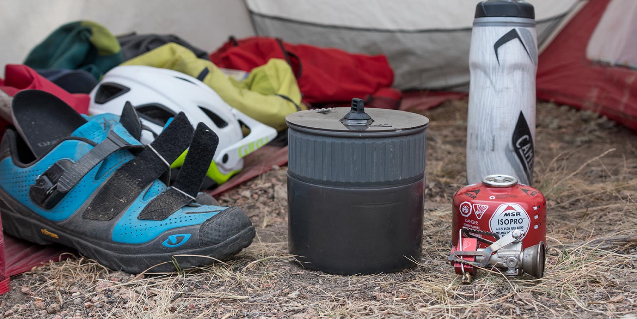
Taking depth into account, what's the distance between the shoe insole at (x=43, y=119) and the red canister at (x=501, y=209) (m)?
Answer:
around 0.495 m
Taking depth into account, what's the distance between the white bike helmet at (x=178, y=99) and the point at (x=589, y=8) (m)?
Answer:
around 0.905 m
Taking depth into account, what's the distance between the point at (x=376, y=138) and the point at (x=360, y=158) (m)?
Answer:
around 0.023 m
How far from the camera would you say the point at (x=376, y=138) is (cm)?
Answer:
around 81.9 cm
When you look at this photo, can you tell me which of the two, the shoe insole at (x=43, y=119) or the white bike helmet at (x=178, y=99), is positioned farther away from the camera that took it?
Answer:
the white bike helmet
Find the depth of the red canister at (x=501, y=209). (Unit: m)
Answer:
around 0.852 m
